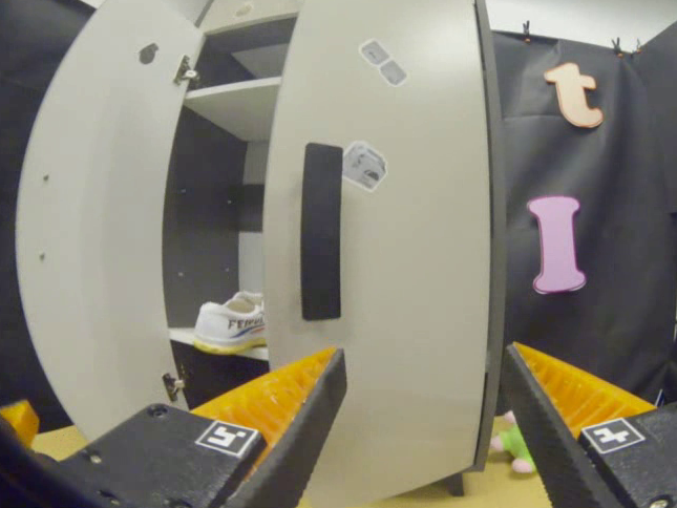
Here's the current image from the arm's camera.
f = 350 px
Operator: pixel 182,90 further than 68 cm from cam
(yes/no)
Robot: No.
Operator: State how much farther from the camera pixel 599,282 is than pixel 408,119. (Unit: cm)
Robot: 39.6 cm.
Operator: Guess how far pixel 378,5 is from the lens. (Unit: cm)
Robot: 32.6 cm.
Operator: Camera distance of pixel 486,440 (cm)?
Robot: 39.4 cm.
